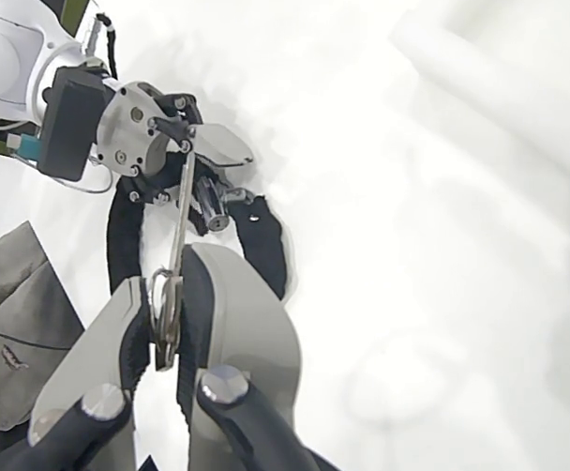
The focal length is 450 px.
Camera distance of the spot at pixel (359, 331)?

about 31.6 cm

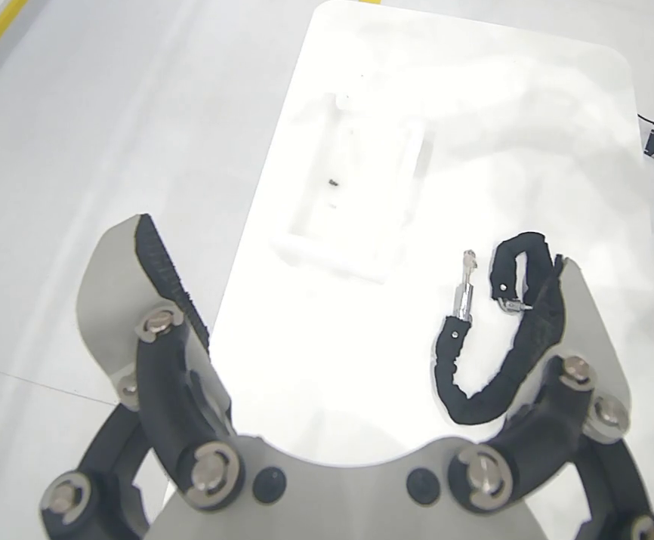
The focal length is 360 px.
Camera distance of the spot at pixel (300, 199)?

about 51.2 cm

